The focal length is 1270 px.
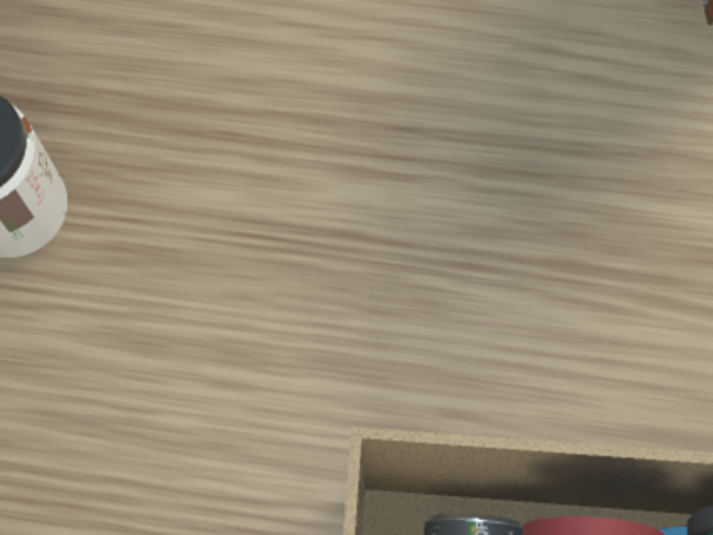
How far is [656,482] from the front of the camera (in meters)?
0.78

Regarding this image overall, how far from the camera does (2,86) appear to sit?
3.272 ft

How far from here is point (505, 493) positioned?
0.85 meters

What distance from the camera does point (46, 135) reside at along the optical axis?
0.98 metres

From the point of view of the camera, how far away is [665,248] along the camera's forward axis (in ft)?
3.09

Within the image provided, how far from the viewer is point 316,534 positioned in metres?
0.87
